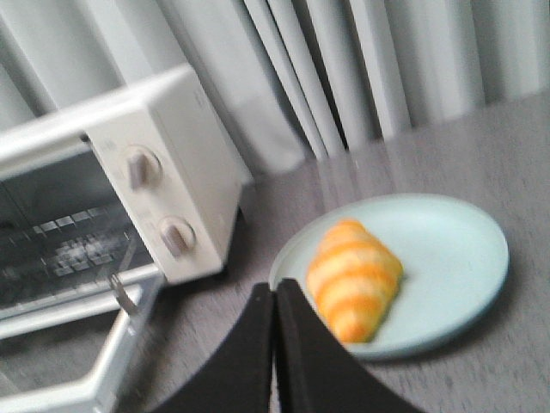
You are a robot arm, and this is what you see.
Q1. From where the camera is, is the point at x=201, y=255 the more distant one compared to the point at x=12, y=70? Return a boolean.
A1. False

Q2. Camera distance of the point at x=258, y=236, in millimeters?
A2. Approximately 529 mm

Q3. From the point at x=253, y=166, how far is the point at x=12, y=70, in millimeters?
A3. Approximately 416 mm

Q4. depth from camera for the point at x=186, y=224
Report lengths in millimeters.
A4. Approximately 412 mm

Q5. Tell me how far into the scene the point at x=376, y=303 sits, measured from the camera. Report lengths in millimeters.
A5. Approximately 319 mm

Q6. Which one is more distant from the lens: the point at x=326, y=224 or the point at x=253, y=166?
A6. The point at x=253, y=166

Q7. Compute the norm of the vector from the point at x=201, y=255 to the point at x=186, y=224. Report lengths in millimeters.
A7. Approximately 38 mm

